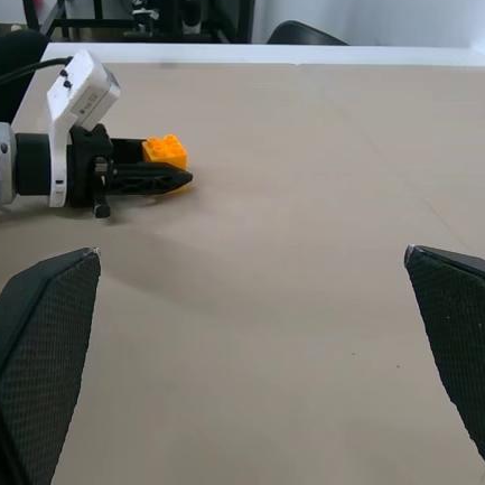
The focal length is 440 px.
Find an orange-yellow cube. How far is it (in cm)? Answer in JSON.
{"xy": [166, 149], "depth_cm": 37.4}
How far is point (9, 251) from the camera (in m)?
0.311
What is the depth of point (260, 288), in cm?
29.2
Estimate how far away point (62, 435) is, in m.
0.076
